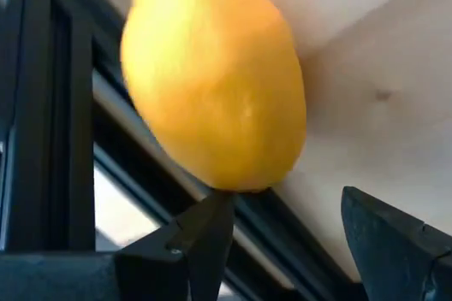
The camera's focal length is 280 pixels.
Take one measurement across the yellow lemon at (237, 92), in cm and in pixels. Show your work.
True size: about 5.9 cm
Edges: (128, 92), (304, 92)
Size in pixels = 304 - 128 = 176 px
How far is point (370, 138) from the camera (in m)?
0.125
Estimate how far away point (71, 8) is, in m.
0.106
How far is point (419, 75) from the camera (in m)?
0.102
